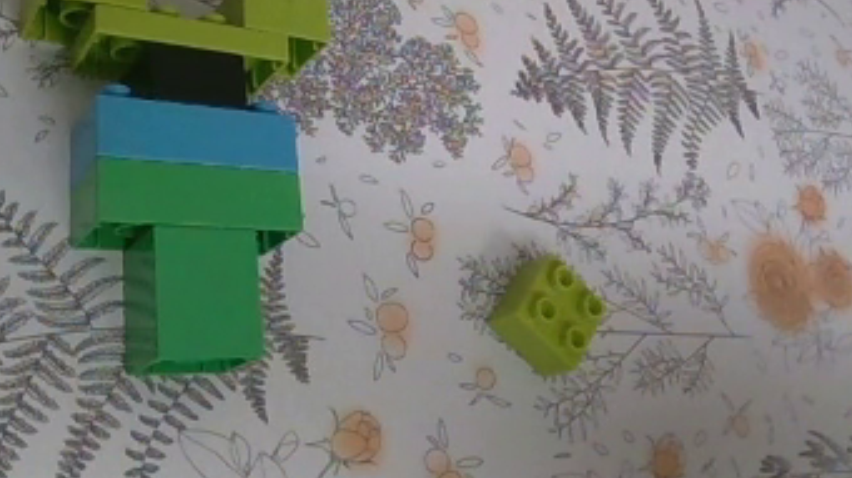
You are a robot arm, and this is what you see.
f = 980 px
Q: Moving the loose lime brick located at x=550, y=311 only sideways to close the gap with the carrot, does it go left or right?
A: left
Q: In pixel coordinates, is x of the loose lime brick located at x=550, y=311 minus x of the carrot negative or positive?
A: positive
Q: After applying np.flipud to the image, which would appear lower, the loose lime brick located at x=550, y=311 or the carrot?
A: the carrot
